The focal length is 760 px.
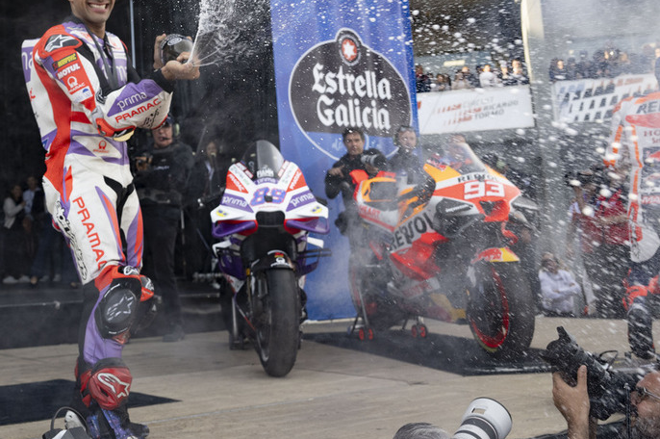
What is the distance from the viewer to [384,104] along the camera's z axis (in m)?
7.64

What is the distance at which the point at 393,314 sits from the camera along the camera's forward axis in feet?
17.4

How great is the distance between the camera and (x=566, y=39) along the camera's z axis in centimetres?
349

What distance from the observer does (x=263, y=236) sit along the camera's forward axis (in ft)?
14.9

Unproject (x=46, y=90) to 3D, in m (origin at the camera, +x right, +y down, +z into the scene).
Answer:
(-1.04, -0.47, 2.72)

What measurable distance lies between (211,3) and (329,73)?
8.50ft

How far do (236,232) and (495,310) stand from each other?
4.96 feet

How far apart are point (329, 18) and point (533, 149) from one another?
2344 millimetres

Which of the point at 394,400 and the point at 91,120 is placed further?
the point at 394,400

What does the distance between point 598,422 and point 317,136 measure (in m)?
4.70

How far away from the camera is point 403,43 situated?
25.1 feet

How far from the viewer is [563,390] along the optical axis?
1.93 metres

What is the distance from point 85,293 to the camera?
2.66m

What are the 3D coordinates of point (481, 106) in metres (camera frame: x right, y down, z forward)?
(0.93, -0.70, 4.74)

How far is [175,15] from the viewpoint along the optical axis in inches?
145

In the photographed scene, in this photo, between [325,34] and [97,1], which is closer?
[97,1]

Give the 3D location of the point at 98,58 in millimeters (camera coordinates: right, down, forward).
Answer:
(-835, -582, 2678)

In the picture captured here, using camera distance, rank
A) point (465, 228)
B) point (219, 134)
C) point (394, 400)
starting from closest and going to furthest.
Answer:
point (394, 400), point (465, 228), point (219, 134)

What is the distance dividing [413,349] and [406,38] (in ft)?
12.2

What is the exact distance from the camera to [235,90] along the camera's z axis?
7.43 meters

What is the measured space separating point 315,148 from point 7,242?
7.48 metres

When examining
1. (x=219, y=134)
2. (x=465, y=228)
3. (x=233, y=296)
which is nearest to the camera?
(x=465, y=228)

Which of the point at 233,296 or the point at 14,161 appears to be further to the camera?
the point at 14,161
